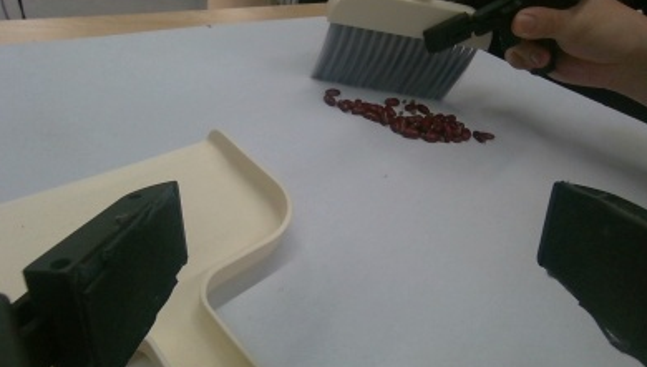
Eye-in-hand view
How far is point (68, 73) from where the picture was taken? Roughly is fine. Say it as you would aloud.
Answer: two hundred eighty-one millimetres
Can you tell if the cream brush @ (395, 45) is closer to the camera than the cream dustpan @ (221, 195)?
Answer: no
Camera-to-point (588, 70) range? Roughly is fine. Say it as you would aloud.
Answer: three hundred forty-six millimetres
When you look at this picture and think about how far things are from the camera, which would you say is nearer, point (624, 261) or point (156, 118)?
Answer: point (624, 261)
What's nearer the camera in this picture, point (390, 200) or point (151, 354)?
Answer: point (151, 354)
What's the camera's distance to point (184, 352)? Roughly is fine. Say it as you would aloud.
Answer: one hundred forty-seven millimetres
